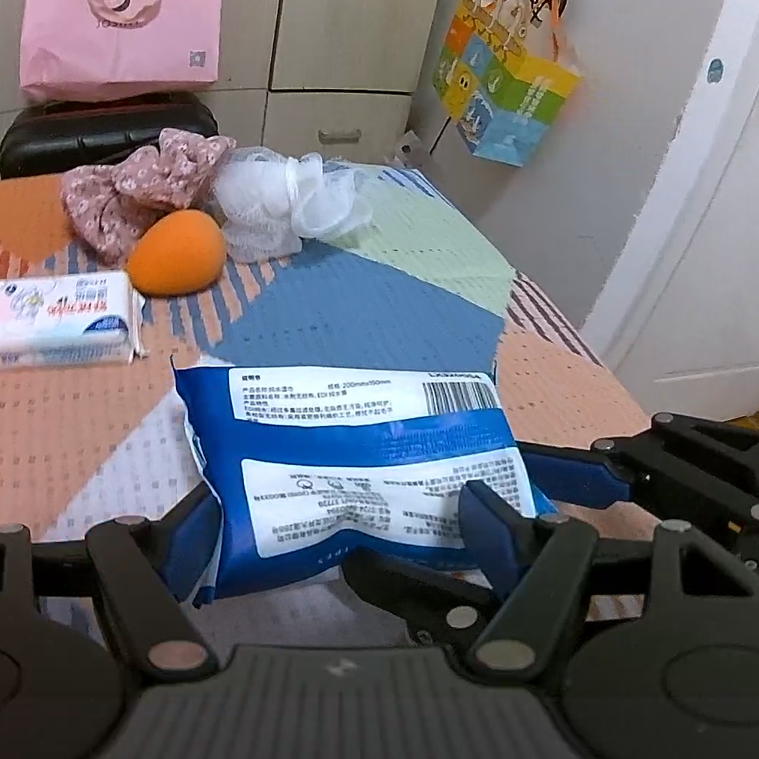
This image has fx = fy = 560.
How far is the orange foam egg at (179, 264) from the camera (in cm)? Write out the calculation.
Physical size ~ 3.9 cm
Edges: (158, 221), (194, 292)
Size in the image = sqrt((194 - 158)**2 + (292 - 221)**2) = 80 px
Distance = focal length * physical size / size in the image = 560 * 3.9 / 80 = 27.3 cm
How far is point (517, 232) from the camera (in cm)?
93.9
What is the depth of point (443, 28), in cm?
101.0
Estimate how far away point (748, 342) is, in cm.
101.1
